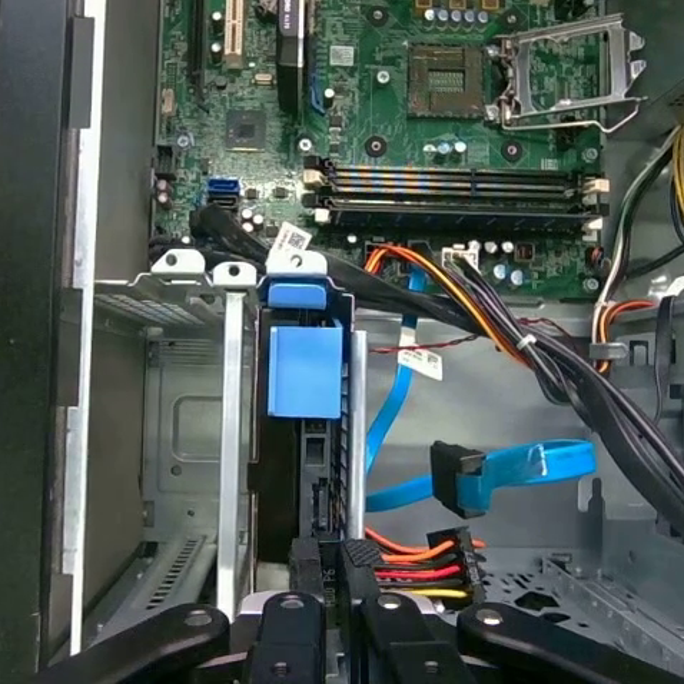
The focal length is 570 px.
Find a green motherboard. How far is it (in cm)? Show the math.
Pixel: (401, 76)
Edges: (160, 139), (600, 149)
Size in the image = √((600 - 160)² + (149 - 139)²) = 440 px
Physical size ≈ 24.2 cm
Distance from the camera = focal length · physical size / size in the image = 570 · 24.2 / 440 = 31.4 cm
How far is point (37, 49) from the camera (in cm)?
14.9
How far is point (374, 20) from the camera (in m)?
0.313
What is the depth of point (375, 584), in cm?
12.9
